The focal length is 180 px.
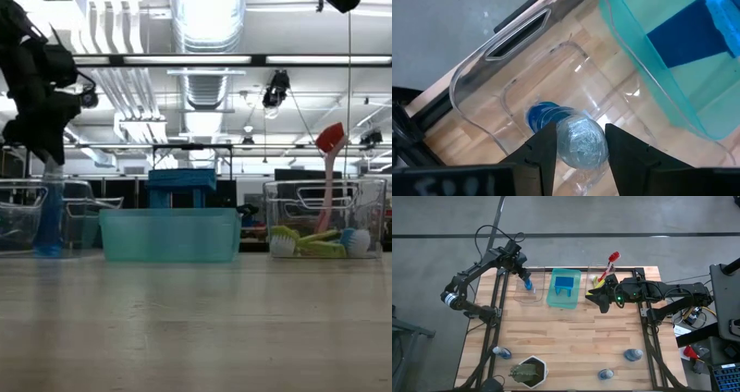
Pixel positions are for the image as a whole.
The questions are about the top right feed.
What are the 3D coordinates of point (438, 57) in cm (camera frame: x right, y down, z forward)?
(-75.9, -24.7, 102.2)

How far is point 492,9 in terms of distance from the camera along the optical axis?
1.068 m

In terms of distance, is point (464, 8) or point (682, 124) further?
point (464, 8)

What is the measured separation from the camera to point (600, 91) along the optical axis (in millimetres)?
270

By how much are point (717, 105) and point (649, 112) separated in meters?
0.123

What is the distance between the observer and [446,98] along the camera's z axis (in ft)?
0.746

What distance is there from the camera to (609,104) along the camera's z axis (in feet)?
0.887

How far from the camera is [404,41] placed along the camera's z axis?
39.57 inches

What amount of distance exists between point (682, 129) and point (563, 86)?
0.205 m

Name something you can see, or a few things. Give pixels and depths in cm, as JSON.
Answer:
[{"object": "bottle", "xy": [579, 142], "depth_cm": 9.2}]

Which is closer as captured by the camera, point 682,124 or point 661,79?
point 661,79

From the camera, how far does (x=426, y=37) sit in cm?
101.9

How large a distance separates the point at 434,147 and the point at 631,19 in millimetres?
310

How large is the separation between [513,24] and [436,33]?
3.877 ft

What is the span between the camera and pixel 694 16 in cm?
18.8

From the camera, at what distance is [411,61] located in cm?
100.5

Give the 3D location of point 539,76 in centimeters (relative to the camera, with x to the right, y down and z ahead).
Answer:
(-4.1, -3.4, 25.9)

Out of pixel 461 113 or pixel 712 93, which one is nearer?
pixel 461 113
